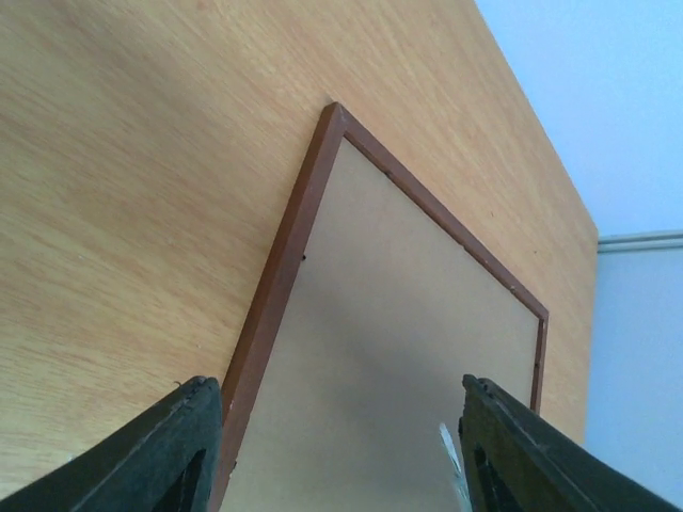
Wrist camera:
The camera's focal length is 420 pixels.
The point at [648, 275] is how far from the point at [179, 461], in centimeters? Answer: approximately 94.4 centimeters
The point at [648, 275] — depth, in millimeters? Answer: approximately 789 millimeters
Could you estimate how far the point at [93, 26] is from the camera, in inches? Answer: approximately 8.1 inches
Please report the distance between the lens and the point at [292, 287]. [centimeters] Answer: approximately 26.8 centimeters
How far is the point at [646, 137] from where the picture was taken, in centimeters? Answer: approximately 59.8 centimeters
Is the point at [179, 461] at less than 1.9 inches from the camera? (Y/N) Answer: N
